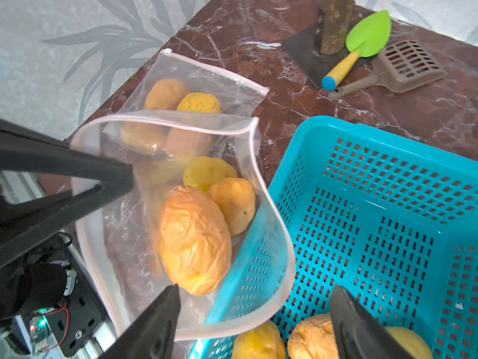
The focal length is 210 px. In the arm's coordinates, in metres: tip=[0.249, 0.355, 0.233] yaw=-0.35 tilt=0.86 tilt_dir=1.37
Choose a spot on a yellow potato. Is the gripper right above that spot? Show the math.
Yellow potato: pixel (232, 194)
Where the gripper would land: (279, 276)
Offset right in the image ≈ -0.038 m
Offset up in the image ≈ 0.075 m
Image right, in the arm's axes = (cos(yaw), sin(yaw)) = (cos(-0.35), sin(-0.35)) = (0.939, -0.343)
Image up, in the arm's axes = (-sin(yaw), cos(yaw)) = (0.343, 0.939)
Move = offset right · image right + offset up · image up = -0.038 · (0.939, -0.343) + 0.075 · (0.343, 0.939) = (-0.010, 0.083) m
Goal = tip + move = (0.249, 0.355) + (-0.010, 0.083) = (0.239, 0.438) m
Distance to move = √((-0.010)² + 0.083²) = 0.084 m
Lined up (within 0.02 m)? 0.084 ≥ 0.02, so no
